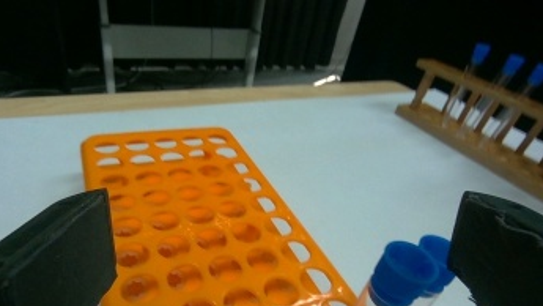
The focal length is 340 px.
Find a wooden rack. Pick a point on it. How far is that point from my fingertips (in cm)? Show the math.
Where the fingertips would meet: pixel (277, 212), depth ≈ 11.4 cm
Wooden rack: pixel (537, 175), depth ≈ 41.5 cm
Forward = object depth - fingertip depth = 41.5 - 11.4 = 30.1 cm
Right of the fingertips ≈ 34.4 cm
Down from the fingertips ≈ -2.5 cm
Total distance = sqrt(forward^2 + right^2 + down^2) = sqrt(30.1^2 + 34.4^2 + (-2.5)^2) = 45.8 cm
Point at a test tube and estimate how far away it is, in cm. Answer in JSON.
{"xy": [405, 273], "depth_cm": 10.1}
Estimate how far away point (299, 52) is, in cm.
257.5
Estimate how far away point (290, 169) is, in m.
0.365
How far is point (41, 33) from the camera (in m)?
1.416
